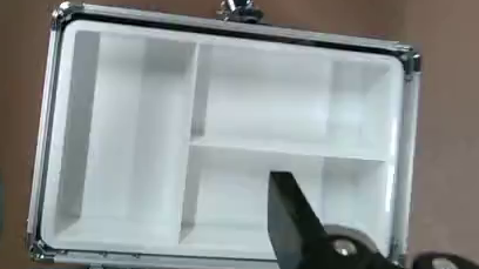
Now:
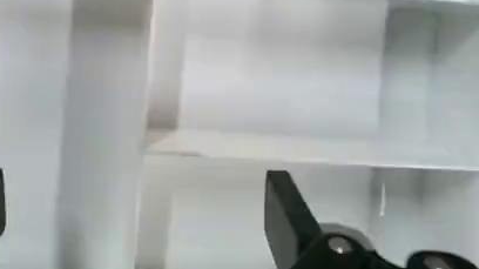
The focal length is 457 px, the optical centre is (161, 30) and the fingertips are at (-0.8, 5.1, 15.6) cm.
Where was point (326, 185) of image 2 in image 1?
[296, 167]
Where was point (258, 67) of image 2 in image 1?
[254, 96]
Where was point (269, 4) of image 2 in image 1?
[261, 61]
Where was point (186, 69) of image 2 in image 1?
[209, 97]
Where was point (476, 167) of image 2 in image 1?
[382, 158]
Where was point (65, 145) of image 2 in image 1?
[137, 142]
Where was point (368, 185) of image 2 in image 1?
[321, 168]
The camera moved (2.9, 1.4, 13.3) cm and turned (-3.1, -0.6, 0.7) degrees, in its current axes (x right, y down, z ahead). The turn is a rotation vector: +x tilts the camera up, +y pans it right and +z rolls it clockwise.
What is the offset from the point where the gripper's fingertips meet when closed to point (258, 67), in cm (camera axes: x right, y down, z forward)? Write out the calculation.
In image 1: (254, 96)
Lens distortion: small
Corrected for the turn = (254, 96) rotated by (3.1, 0.6, -0.7) degrees = (259, 70)
Parallax in y = 70 - 67 = 3 px, too small to triangulate
Estimated depth: about 20.0 cm
Right of the camera = (x - centre x) * depth / focal length = (258 - 161) * 20.0 / 457 = 4.2 cm
Down from the camera = (y - centre y) * depth / focal length = (67 - 30) * 20.0 / 457 = 1.6 cm
From the fingertips = (right, down, depth) - fingertips = (4.2, 1.6, 20.0) - (-0.8, 5.1, 15.6) = (5.0, -3.5, 4.4) cm
Between the fingers? no
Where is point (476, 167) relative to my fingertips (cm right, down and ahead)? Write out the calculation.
In image 1: (382, 158)
Lens distortion: small
Corrected for the turn = (382, 158) rotated by (3.1, 0.6, -0.7) degrees = (386, 130)
Parallax in x = 386 - 476 = -90 px
Pixels from centre = 386 - 161 = 225 px
Depth = (focal length * move right - pixels from centre * move ahead) / parallax = (457 * 2.9 - 225 * 13.3) / (-90) = (1325.3 - 2992.5) / (-90) = -1667.2 / (-90) = 18.5 cm
Right of the camera = (x - centre x) * depth / focal length = (476 - 161) * 18.5 / 457 = 12.8 cm
Down from the camera = (y - centre y) * depth / focal length = (167 - 30) * 18.5 / 457 = 5.5 cm
From the fingertips = (right, down, depth) - fingertips = (12.8, 5.5, 18.5) - (-0.8, 5.1, 15.6) = (13.6, 0.4, 2.9) cm
Between the fingers? no
